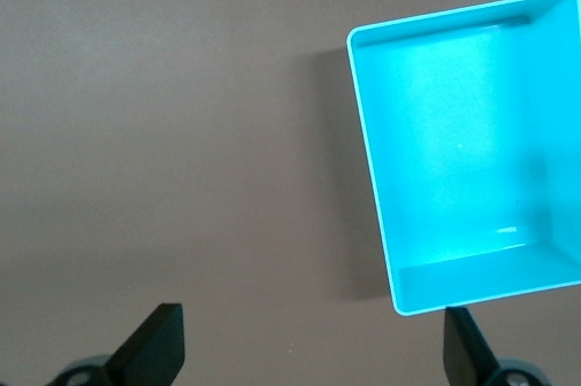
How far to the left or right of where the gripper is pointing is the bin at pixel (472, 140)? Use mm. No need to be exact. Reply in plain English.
The lateral offset of the bin at pixel (472, 140) from the gripper fingertips is 174 mm right.
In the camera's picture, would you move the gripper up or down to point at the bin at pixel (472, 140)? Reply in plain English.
For the fingers to point right at the bin at pixel (472, 140), the wrist-cam view says move up.
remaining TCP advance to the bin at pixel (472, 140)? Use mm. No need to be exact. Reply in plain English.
The forward offset of the bin at pixel (472, 140) from the gripper's fingertips along the gripper's axis is 413 mm.
